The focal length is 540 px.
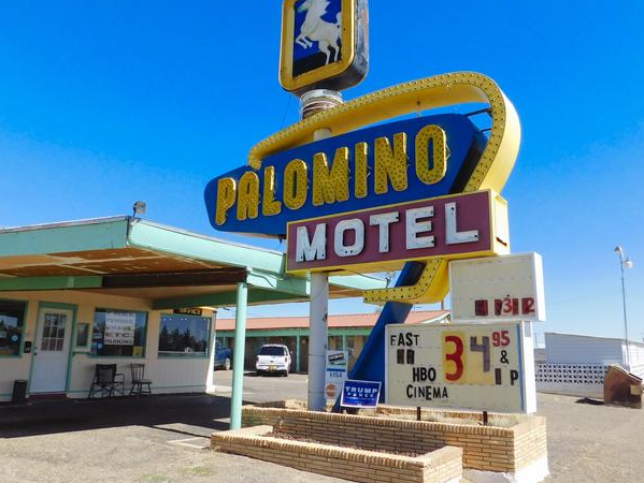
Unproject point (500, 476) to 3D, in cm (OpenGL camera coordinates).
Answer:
(252, -332, -765)

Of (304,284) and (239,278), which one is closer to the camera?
(239,278)

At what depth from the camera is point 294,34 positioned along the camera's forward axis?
43.0 ft

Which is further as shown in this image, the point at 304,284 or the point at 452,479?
the point at 304,284

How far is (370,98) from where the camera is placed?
34.5ft

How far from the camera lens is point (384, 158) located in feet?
32.8

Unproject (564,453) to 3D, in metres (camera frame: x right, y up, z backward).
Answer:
(4.78, -4.18, -10.64)

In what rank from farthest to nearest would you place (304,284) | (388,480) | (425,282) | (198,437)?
(304,284)
(198,437)
(425,282)
(388,480)

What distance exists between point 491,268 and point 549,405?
46.3 ft

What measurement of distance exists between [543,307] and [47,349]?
14.0 metres

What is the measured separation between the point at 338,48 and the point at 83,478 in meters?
9.65

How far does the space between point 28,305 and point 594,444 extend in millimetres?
14996

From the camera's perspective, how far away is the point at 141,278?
1258 cm

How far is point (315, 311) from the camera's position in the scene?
10831 mm

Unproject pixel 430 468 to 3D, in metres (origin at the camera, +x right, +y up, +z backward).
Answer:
(1.41, -2.96, -7.05)

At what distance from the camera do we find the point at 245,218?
465 inches

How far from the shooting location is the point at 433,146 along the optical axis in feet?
30.9

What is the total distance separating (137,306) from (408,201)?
11.9 metres

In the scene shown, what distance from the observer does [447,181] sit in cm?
908

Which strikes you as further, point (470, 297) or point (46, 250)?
point (46, 250)

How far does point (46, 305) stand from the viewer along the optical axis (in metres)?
15.9

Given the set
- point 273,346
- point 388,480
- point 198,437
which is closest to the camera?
point 388,480

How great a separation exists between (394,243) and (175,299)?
10.4 meters
